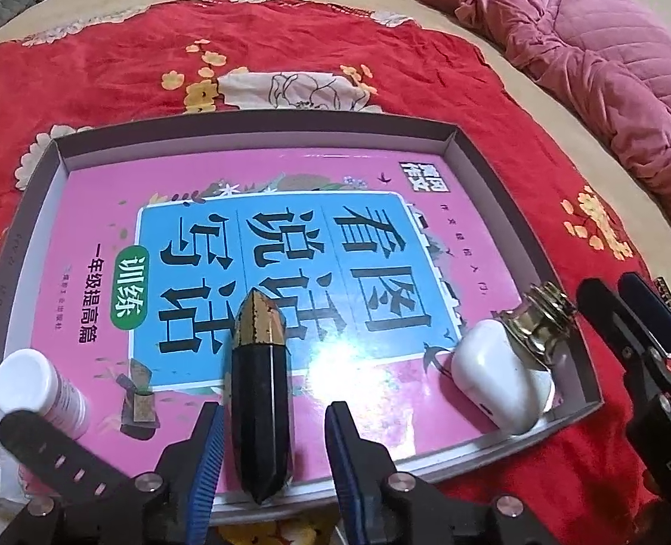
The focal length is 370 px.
Tell me which of the point at (x=430, y=46) and the point at (x=162, y=150) sits nearer to the lens.

the point at (x=162, y=150)

Give the 3D distance separating the point at (x=422, y=331) and the point at (x=430, y=46). Round it.

18 inches

Depth check: is the point at (x=495, y=201) in front of the point at (x=153, y=310) from the camera's point of view? Return a boolean.

false

Depth of the point at (x=422, y=331) from the viewer? Round it.

7 inches

Which is farther out, the point at (x=476, y=292) or the point at (x=186, y=384)?

the point at (x=476, y=292)

